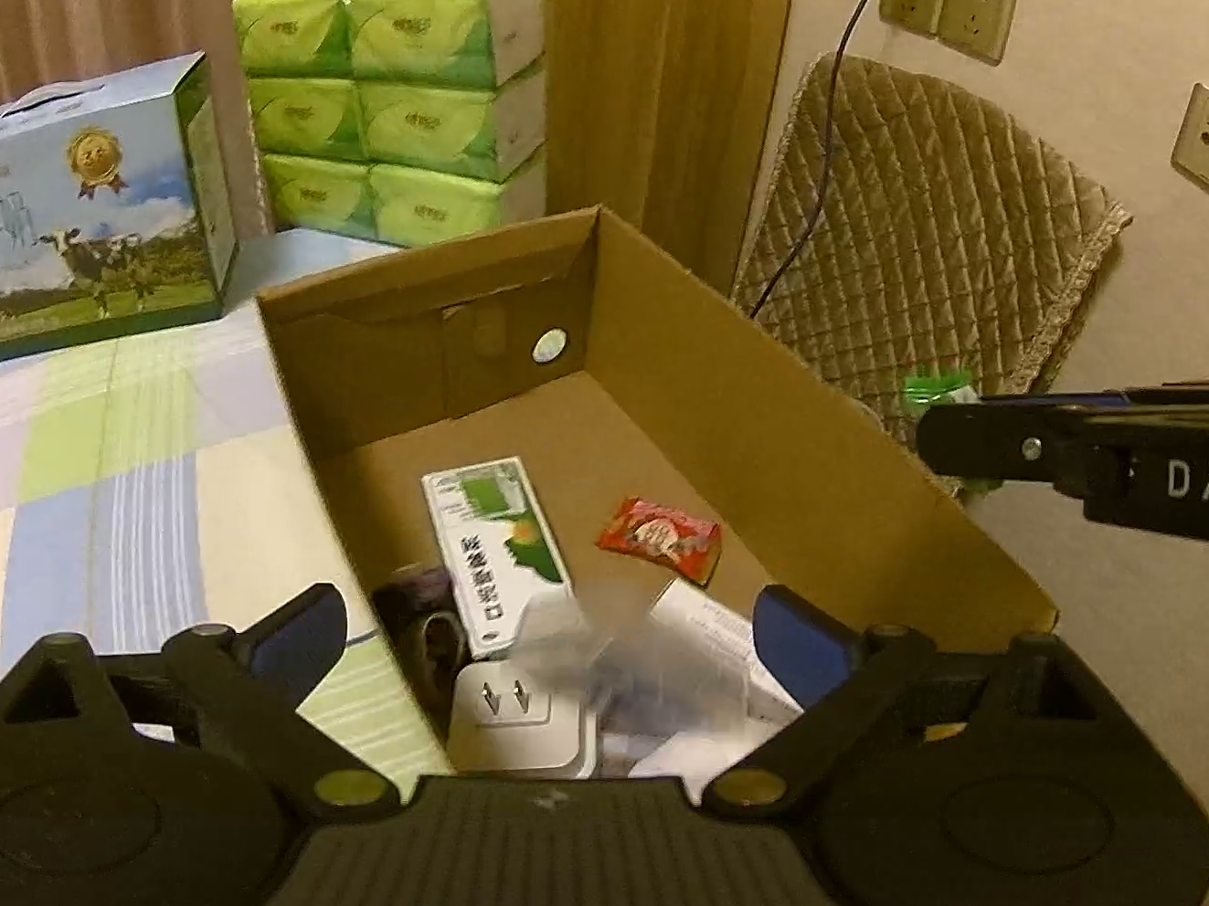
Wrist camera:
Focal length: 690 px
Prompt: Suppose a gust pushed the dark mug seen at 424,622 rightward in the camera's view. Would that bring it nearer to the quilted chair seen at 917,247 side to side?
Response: Yes

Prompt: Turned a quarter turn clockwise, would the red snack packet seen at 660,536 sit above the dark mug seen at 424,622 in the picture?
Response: No

